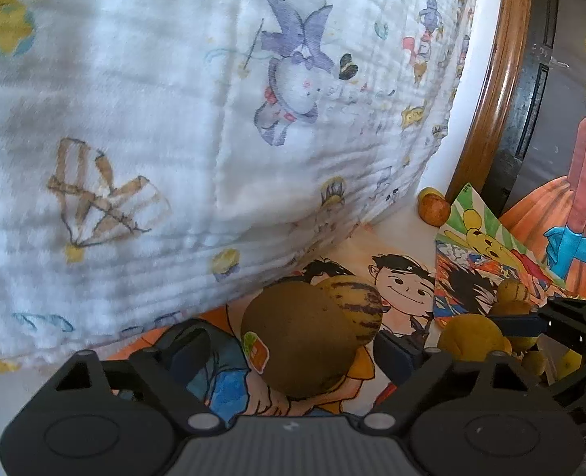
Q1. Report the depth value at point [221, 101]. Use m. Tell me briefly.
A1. The depth is 0.086 metres.

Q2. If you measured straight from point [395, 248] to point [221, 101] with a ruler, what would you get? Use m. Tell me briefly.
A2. Roughly 0.338 metres in a straight line.

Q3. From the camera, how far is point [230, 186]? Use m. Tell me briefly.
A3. Maybe 0.105 metres.

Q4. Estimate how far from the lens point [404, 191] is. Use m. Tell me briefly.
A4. The depth is 0.376 metres.

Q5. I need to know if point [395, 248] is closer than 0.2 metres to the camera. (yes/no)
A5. no

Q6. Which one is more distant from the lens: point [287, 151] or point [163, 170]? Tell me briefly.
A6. Point [287, 151] is farther.

